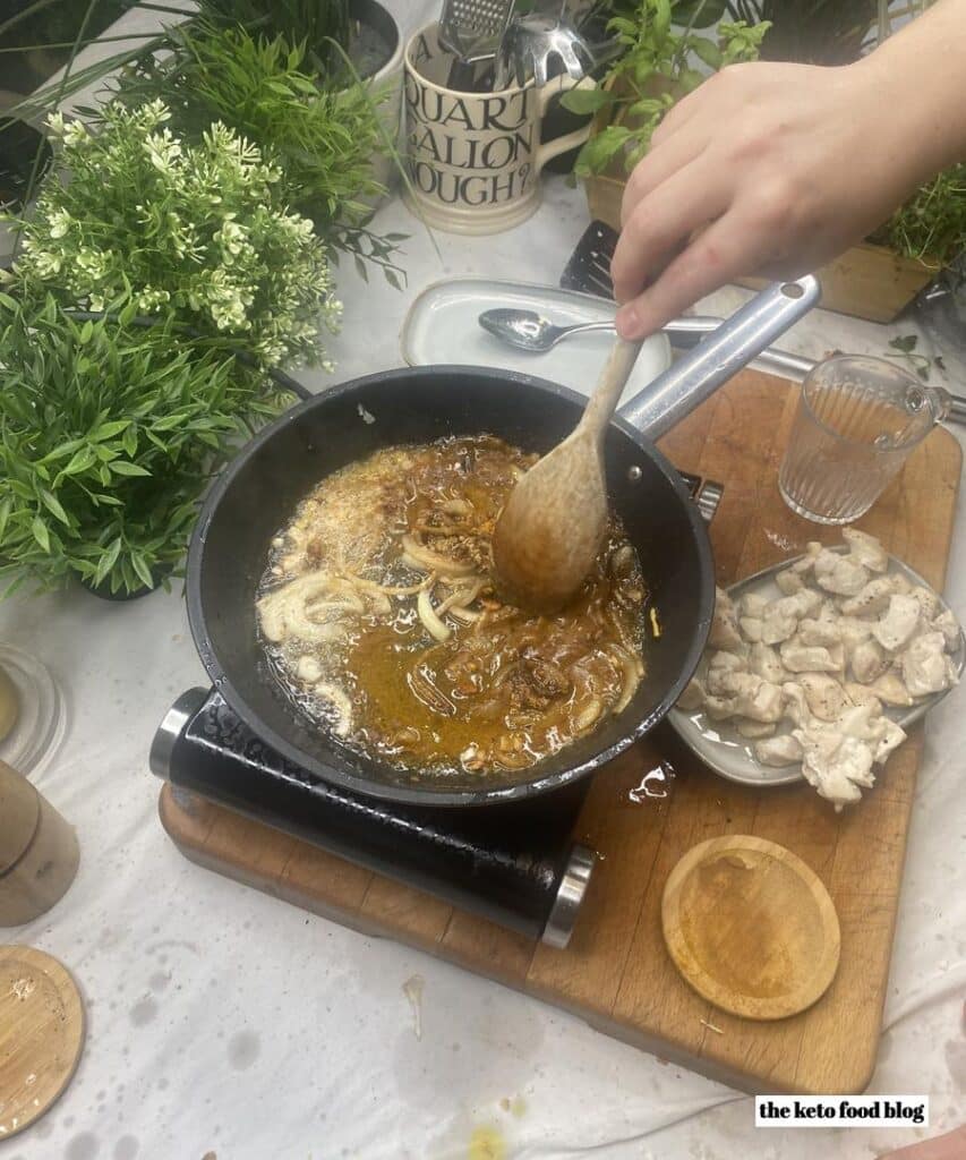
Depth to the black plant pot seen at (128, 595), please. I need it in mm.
About 632 mm.
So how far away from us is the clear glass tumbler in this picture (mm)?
It's about 658 mm away.
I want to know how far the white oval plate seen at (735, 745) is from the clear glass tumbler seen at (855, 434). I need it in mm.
That's roughly 225 mm.
